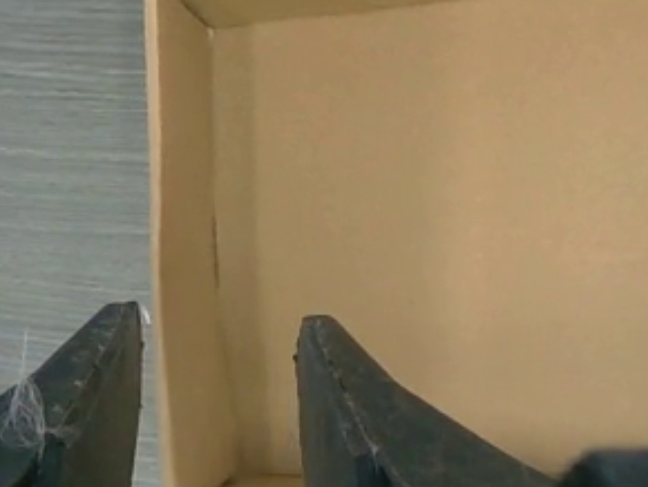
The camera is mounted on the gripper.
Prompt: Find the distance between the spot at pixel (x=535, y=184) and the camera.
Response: 33.1 centimeters

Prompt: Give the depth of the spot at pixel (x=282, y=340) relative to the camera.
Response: 33.9 centimeters

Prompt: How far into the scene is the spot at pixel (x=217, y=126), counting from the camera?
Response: 34.9 centimeters

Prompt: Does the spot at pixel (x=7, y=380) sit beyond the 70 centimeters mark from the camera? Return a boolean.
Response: false

